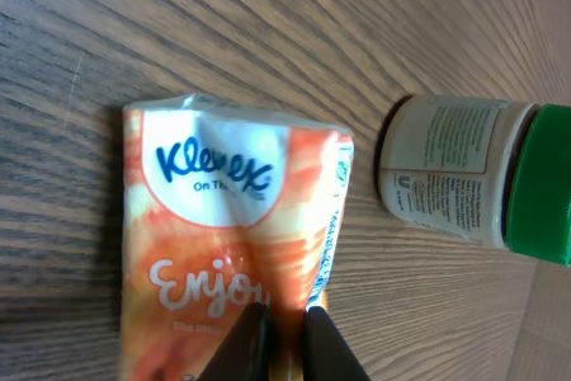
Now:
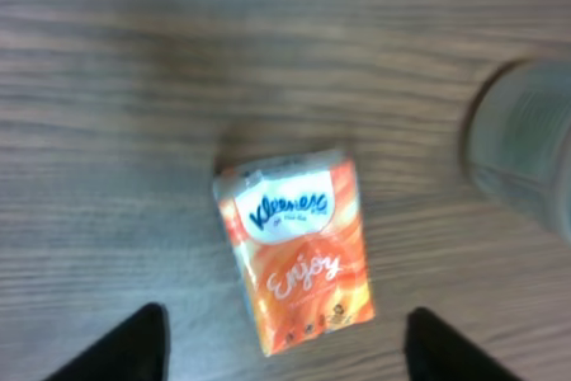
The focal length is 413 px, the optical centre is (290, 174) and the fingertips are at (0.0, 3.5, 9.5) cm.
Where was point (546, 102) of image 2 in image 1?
[463, 114]
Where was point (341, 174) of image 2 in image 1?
[309, 145]
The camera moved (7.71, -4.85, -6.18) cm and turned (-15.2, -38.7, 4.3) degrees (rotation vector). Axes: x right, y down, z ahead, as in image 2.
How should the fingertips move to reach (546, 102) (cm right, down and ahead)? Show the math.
In image 1: (463, 114)
Lens distortion: small
Without the rotation = (463, 114) rotated by (15.2, 38.7, -4.3) degrees = (1119, -189)
Parallax in x = 1119 - 546 = 573 px
Pixels from centre = 1119 - 290 = 829 px
Depth = (focal length * move right - pixels from centre * move ahead) / parallax = (413 * 7.71 - 829 * (-6.18)) / 573 = (3184.23 - (-5123.22)) / 573 = 8307.45 / 573 = 14.5 cm
Right of the camera = (x - centre x) * depth / focal length = (546 - 290) * 14.5 / 413 = 9.0 cm
Down from the camera = (y - centre y) * depth / focal length = (102 - 174) * 14.5 / 413 = -2.5 cm
Offset = (right, down, depth) - fingertips = (9.0, -2.5, 14.5) - (0.0, 3.5, 9.5) = (9.0, -6.0, 5.0) cm
Between the fingers? no
